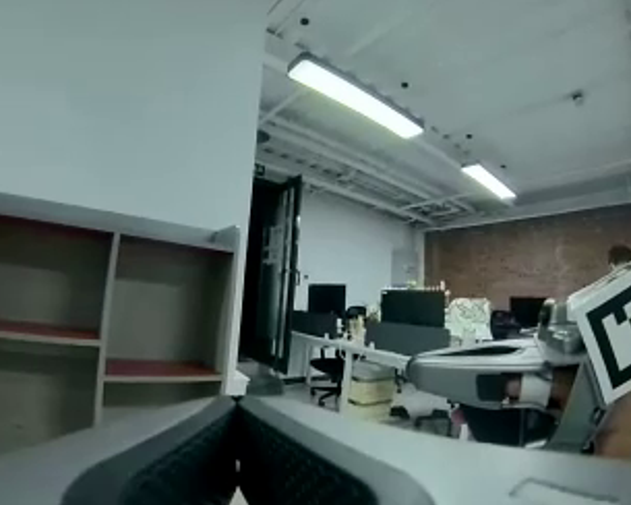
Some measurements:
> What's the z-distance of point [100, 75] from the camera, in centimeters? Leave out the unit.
56.6
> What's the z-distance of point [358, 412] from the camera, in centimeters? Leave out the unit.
271.9
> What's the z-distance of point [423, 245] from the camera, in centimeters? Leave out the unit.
543.5
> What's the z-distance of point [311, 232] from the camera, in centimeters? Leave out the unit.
390.0
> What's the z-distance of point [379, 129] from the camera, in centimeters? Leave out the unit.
292.8
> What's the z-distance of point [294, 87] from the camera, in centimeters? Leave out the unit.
232.9
